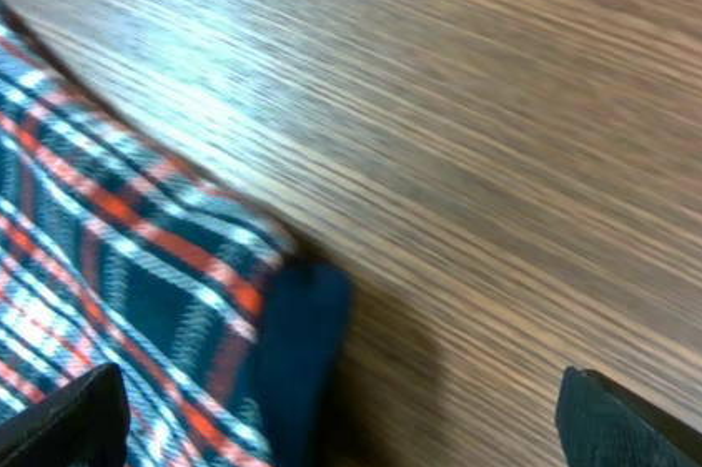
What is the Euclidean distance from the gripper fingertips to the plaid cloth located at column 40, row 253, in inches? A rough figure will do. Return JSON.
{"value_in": 5}
